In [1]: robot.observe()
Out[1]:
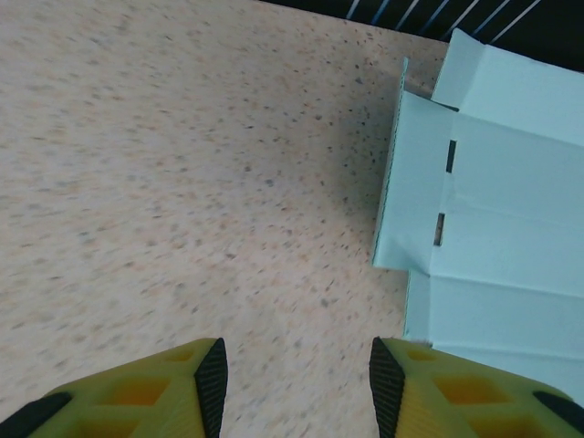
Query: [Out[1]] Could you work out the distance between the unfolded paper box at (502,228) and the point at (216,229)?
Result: ~174 mm
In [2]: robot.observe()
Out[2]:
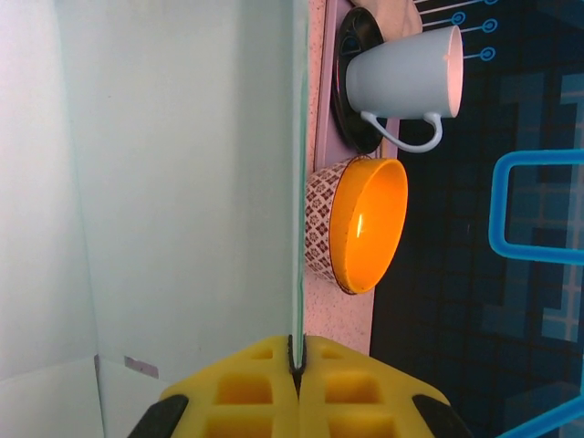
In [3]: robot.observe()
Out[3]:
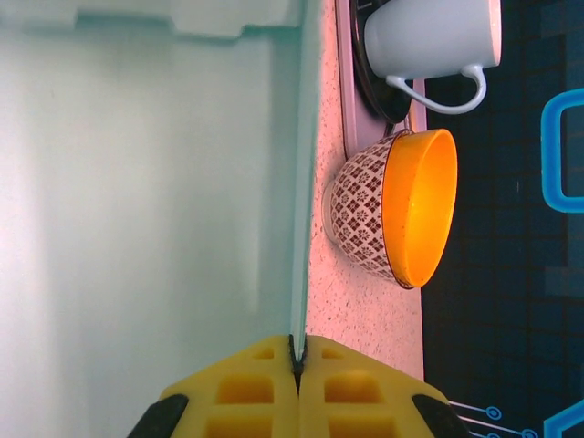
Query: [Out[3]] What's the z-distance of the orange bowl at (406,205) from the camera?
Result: ~208 mm
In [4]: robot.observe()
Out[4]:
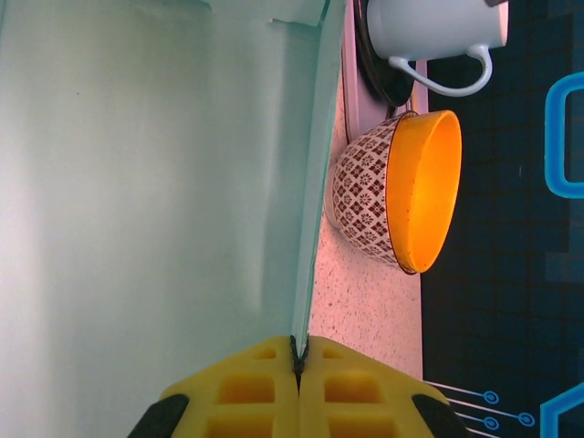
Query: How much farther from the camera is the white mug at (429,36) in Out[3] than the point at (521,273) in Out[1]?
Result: 65 mm
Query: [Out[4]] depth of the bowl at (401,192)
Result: ~205 mm
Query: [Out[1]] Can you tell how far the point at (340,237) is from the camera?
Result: ~207 mm
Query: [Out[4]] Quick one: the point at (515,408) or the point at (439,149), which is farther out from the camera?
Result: The point at (515,408)
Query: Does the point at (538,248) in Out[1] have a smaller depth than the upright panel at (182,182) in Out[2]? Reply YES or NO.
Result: NO
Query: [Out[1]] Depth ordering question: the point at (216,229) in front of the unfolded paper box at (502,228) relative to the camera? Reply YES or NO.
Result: YES
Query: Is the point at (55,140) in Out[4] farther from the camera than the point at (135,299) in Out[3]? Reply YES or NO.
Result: NO
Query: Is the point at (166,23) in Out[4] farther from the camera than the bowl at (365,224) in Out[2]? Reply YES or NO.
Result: NO
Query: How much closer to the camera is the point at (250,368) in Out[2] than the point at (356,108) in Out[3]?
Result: 244 mm
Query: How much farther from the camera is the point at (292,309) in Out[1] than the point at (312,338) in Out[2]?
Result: 106 mm
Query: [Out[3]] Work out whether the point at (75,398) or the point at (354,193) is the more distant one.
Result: The point at (354,193)
